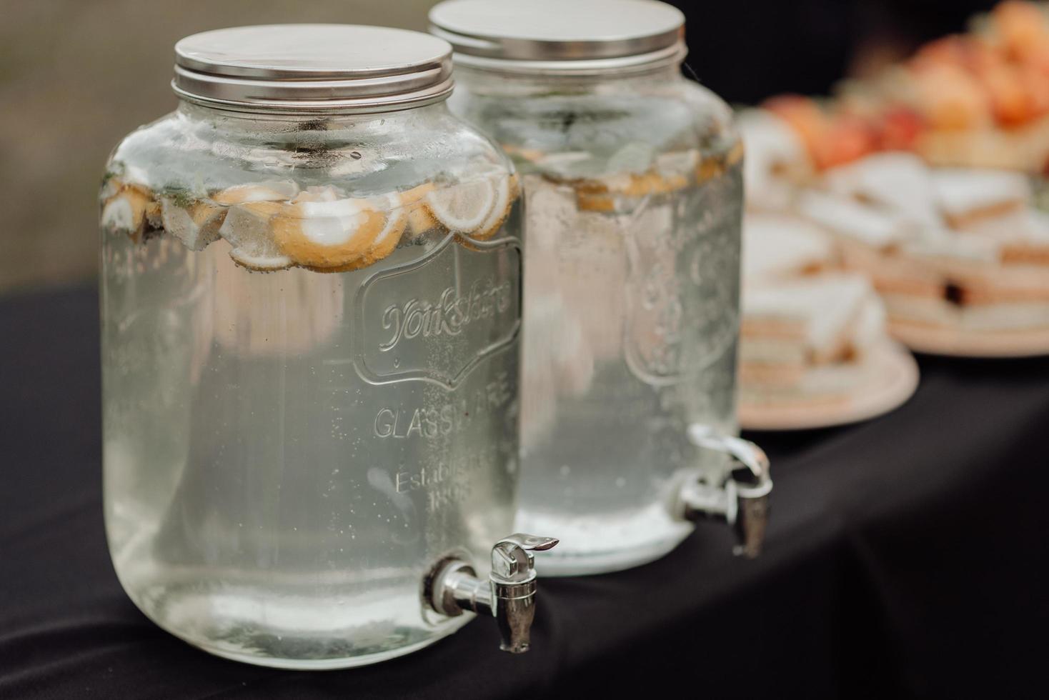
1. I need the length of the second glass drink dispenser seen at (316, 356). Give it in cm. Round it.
26 centimetres
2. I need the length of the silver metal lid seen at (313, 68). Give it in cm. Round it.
11 centimetres
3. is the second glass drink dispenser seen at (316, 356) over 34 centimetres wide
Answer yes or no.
no
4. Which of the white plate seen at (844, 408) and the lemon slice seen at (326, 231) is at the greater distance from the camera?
the white plate
